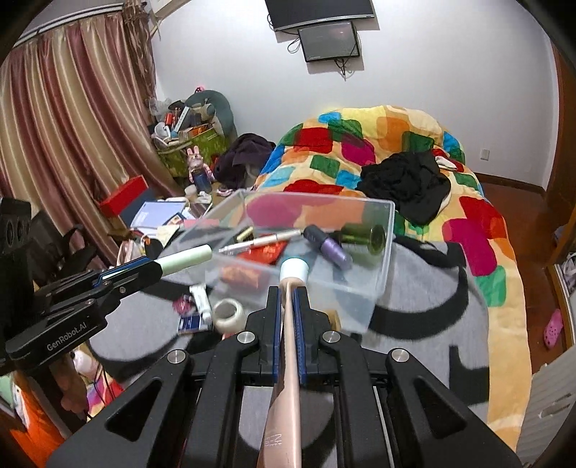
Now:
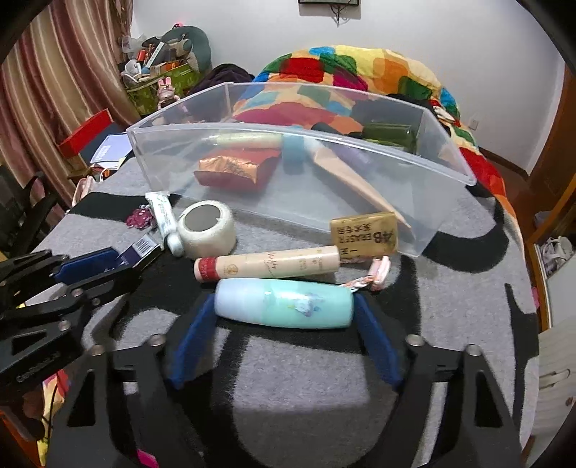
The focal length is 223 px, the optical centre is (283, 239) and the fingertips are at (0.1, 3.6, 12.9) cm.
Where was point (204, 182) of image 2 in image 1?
[226, 282]
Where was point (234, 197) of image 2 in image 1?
[246, 293]
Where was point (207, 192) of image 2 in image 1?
[228, 287]
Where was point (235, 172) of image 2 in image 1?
[244, 279]
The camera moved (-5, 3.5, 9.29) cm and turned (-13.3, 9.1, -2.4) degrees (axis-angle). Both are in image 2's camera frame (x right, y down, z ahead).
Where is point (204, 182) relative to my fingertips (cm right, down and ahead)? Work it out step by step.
Match in image 1: (226, 282)
Lens distortion: too large to triangulate
Depth ≈ 16.4 cm
Right of the camera ≈ -6.2 cm
Down from the camera ≈ -4.4 cm
Offset = (right, down, depth) − fingertips = (-6.2, -4.4, 16.4) − (0.1, 3.6, 12.9) = (-6.3, -8.0, 3.5) cm
Is that point where the fingertips would close? no
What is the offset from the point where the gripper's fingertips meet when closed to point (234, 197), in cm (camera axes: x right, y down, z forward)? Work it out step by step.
Match in image 1: (246, 293)
Lens distortion: too large to triangulate
Depth ≈ 16.6 cm
Right of the camera = (x − centre x) × depth ÷ focal length = (234 − 283) × 16.6 ÷ 223 = -3.6 cm
Down from the camera = (y − centre y) × depth ÷ focal length = (197 − 239) × 16.6 ÷ 223 = -3.1 cm
Offset = (right, down, depth) − fingertips = (-3.6, -3.1, 16.6) − (0.1, 3.6, 12.9) = (-3.7, -6.7, 3.7) cm
Is that point where the fingertips would close? no
